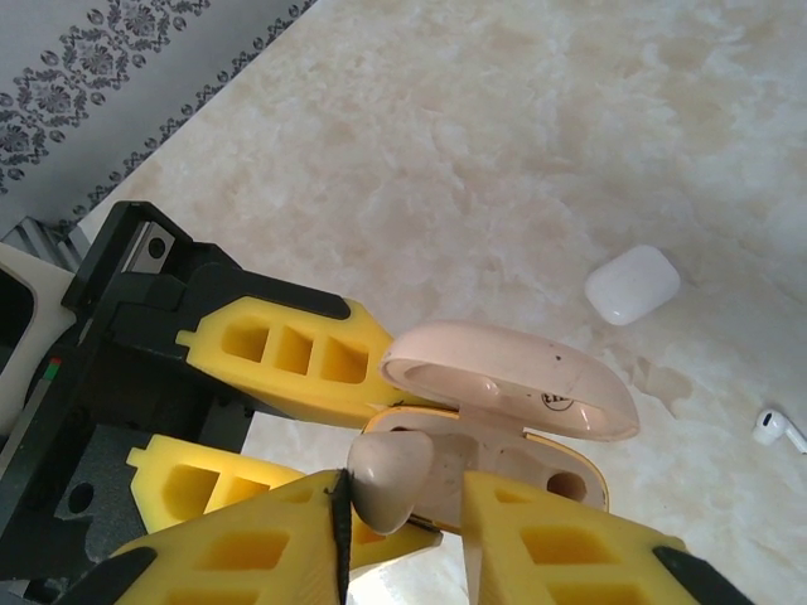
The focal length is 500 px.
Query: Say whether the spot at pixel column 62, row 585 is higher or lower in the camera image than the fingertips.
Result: lower
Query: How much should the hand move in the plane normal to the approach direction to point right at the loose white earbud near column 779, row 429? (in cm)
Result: 23.1 centimetres right / 12.6 centimetres down
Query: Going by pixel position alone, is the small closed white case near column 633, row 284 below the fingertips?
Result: no
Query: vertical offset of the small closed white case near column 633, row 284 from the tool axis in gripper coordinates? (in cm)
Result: 6.2 centimetres down
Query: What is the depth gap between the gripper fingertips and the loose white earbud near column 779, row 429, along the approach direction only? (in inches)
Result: 6.7 inches
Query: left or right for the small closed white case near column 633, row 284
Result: right
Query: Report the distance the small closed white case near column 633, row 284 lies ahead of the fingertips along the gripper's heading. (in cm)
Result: 24.7 centimetres
